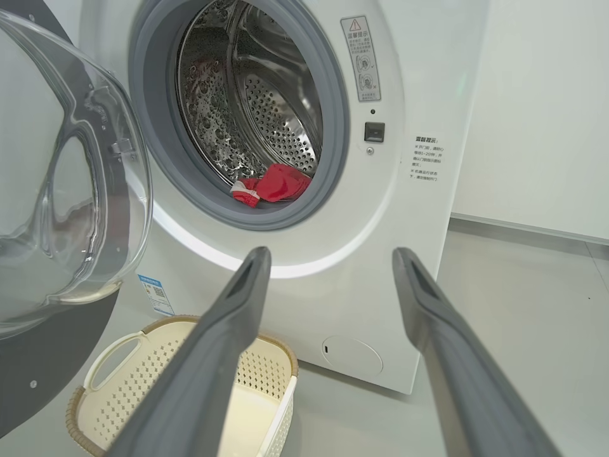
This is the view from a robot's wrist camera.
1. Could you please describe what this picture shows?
A gripper's two grey fingers reach toward an open white front-loading washing machine with a red fabric item inside, and a cream-coloured basket sits on the floor below.
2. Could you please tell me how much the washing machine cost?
I'm sorry, but its price can't be told from the photo.
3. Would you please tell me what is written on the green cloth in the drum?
The cloth in the drum is actually red, not green.
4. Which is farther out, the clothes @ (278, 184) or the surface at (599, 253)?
surface at (599, 253)
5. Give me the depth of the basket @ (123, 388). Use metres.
0.47
